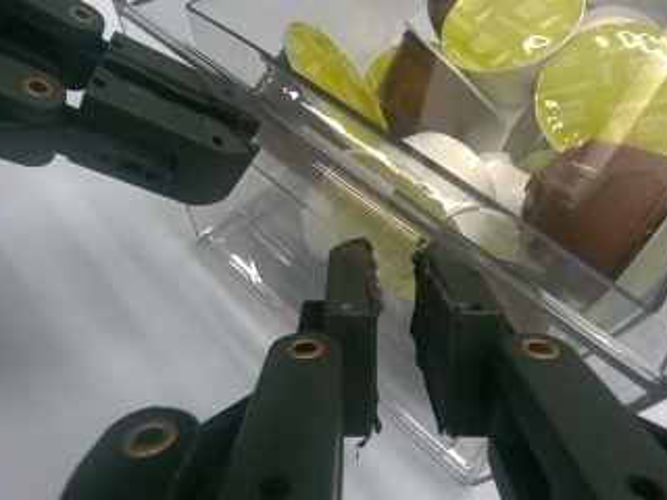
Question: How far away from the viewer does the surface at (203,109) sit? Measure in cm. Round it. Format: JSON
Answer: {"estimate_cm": 10}

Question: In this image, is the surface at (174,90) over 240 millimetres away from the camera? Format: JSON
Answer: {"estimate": false}

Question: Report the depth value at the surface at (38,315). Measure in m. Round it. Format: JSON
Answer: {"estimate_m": 0.19}

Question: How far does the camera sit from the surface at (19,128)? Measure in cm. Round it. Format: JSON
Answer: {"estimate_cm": 9}

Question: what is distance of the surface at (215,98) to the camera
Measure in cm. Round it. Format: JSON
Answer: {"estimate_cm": 10}

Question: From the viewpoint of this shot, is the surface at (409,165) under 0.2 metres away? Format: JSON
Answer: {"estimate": true}

